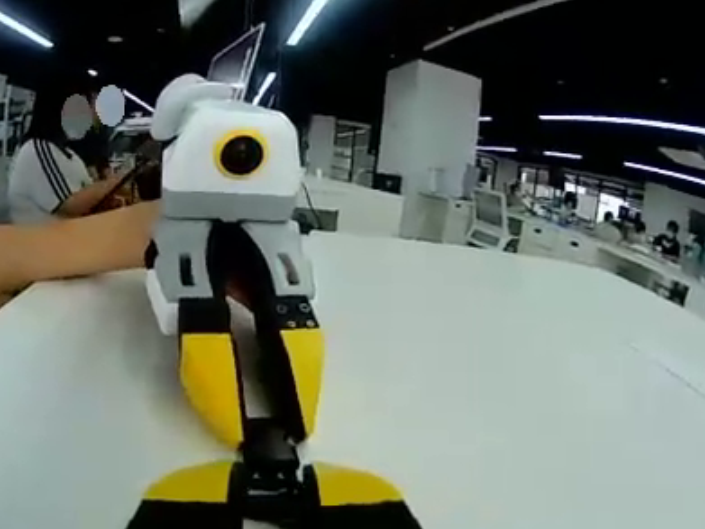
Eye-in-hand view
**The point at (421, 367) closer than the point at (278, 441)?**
no

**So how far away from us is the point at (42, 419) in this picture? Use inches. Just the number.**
4.4

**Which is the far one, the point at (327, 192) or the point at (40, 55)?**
point at (40, 55)

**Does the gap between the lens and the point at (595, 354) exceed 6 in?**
yes

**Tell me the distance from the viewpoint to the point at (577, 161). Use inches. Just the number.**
194.8

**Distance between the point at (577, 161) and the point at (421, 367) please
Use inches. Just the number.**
240.7

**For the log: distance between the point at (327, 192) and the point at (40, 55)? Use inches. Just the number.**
206.9

